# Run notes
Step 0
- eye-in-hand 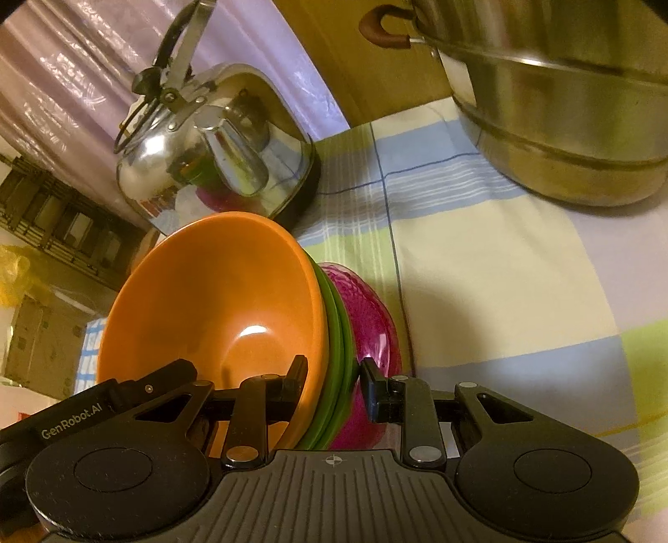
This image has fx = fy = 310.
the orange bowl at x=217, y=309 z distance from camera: 0.201m
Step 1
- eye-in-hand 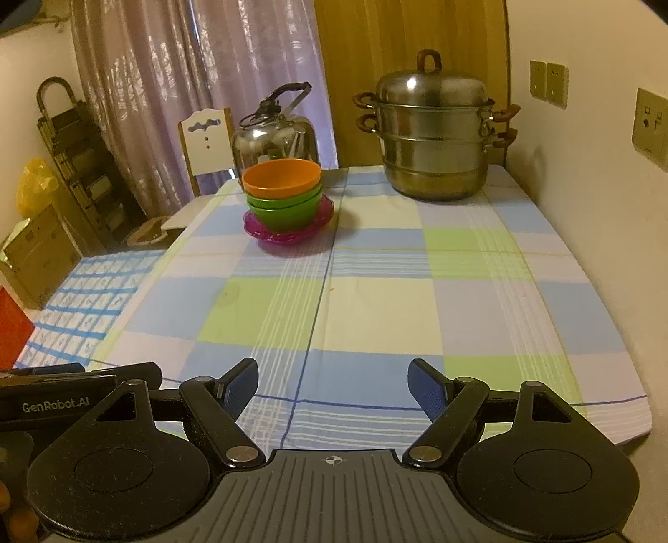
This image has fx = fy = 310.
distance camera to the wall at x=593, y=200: 0.387m
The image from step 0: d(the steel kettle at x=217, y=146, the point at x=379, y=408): 0.213m
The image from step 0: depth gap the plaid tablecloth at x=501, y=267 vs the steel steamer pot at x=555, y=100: 0.094m
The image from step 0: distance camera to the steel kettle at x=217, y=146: 0.210m
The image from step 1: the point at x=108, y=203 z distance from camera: 1.924m
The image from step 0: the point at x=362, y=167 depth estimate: 0.370m
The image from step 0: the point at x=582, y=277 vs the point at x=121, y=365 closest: the point at x=121, y=365
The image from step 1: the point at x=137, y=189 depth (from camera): 2.042m
